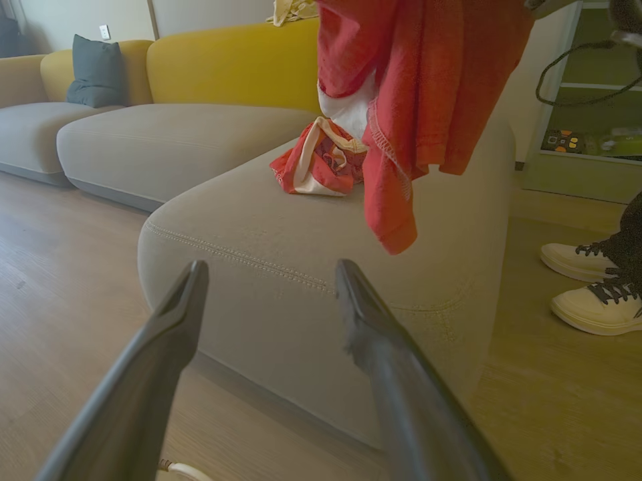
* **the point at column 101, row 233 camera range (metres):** 1.16
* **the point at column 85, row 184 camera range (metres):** 1.33
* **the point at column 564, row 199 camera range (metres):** 1.41
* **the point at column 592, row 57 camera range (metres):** 1.21
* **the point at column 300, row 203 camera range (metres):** 0.51
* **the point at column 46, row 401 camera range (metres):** 0.60
